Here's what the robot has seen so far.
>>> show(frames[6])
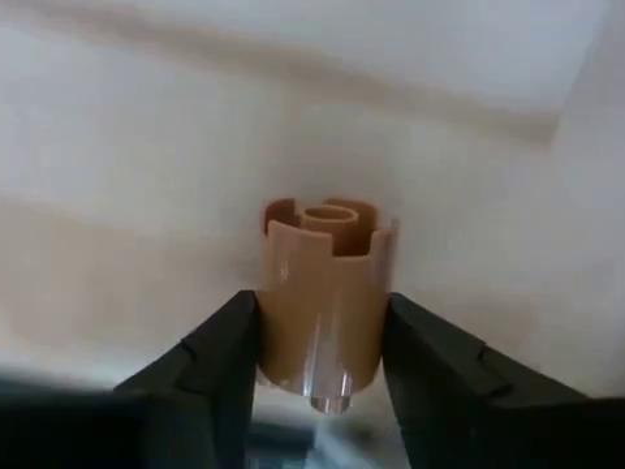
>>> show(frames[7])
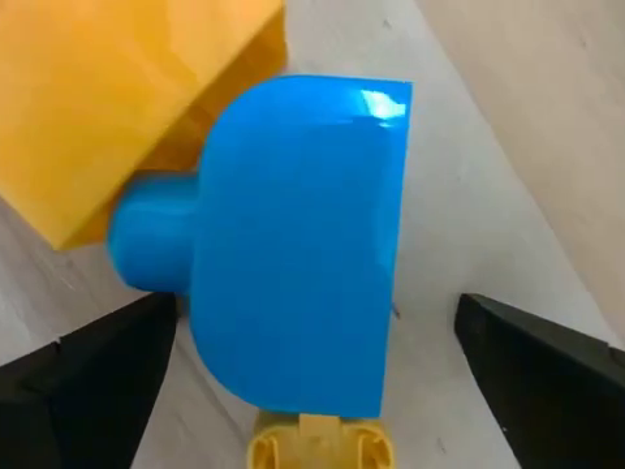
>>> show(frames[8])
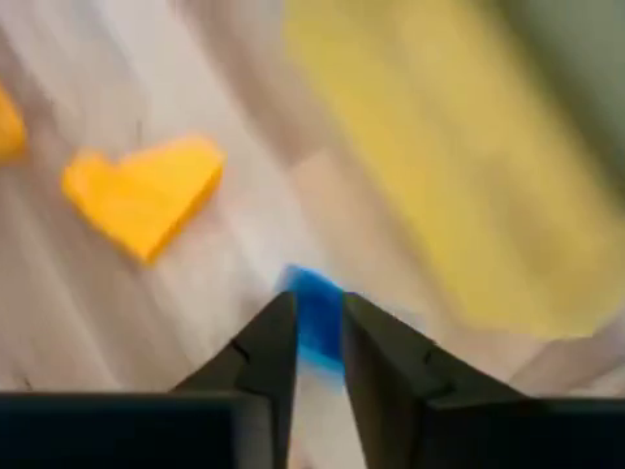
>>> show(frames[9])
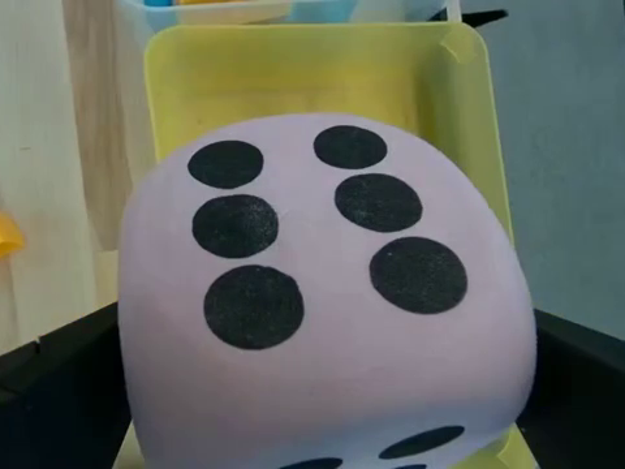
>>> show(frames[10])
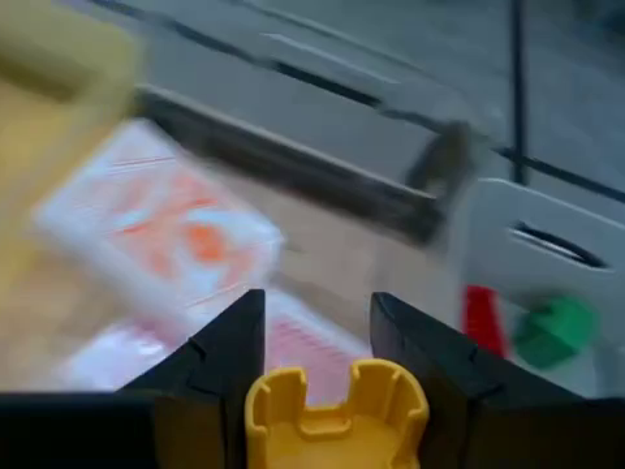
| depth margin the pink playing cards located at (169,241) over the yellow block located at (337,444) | 3.7 inches. |
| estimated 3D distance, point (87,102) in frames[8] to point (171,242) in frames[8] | 3.6 inches. |
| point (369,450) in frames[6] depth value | 4.8 inches. |
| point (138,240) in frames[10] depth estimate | 6.5 inches. |
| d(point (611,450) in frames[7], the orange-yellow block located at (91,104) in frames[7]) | 4.0 inches. |
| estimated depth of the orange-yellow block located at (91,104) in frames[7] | 2.8 inches. |
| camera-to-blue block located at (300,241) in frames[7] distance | 2.9 inches. |
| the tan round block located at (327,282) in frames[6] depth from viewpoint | 3.3 inches. |
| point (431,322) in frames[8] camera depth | 10.2 inches. |
